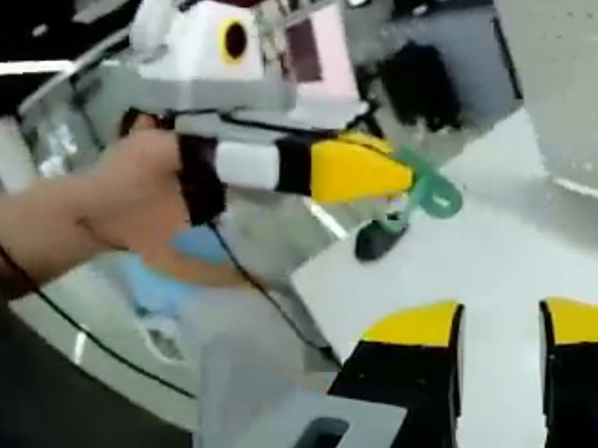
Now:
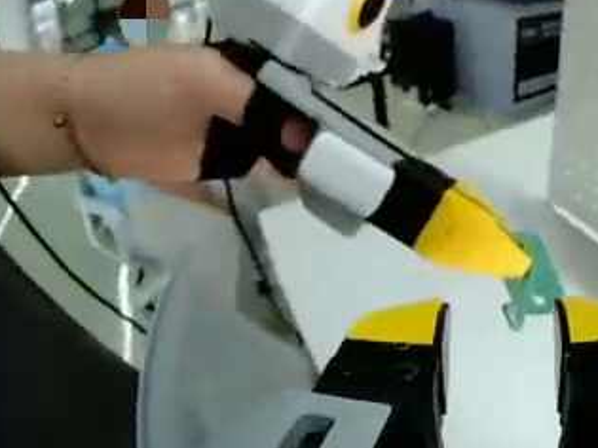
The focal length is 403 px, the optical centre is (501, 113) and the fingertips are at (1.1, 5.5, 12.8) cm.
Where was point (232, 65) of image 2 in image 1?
[162, 130]
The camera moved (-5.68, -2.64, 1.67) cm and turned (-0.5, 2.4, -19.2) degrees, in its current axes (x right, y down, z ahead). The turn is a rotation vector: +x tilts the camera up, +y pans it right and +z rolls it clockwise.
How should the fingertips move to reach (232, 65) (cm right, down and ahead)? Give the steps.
Same point in image 1: (162, 130)
Lens distortion: too large to triangulate
Estimated depth ≈ 13.8 cm
Right of the camera ≈ -11.0 cm
Down from the camera ≈ -2.0 cm
From the fingertips = (right, down, depth) - fingertips = (-11.0, -2.0, 13.8) - (1.1, 5.5, 12.8) = (-12.1, -7.5, 1.0) cm
Between the fingers? no
